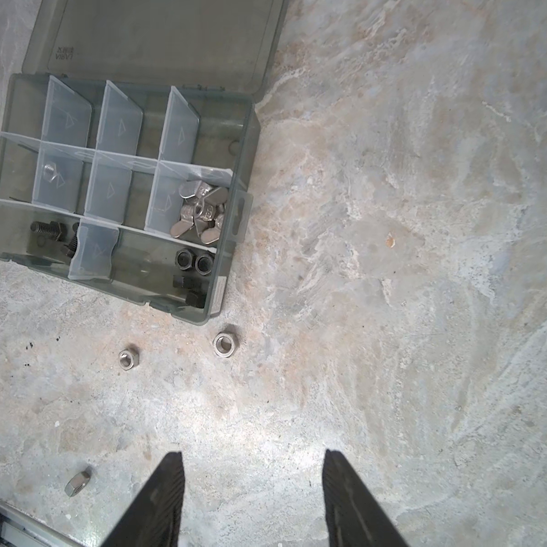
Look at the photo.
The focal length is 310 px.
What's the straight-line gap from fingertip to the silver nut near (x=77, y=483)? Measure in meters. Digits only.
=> 0.377
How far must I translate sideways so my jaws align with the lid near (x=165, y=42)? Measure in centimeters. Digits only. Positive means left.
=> 9.2
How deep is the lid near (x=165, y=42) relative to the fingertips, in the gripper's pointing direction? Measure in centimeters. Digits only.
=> 36.7
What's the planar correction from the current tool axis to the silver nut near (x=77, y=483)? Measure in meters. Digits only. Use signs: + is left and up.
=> (0.205, -0.265)
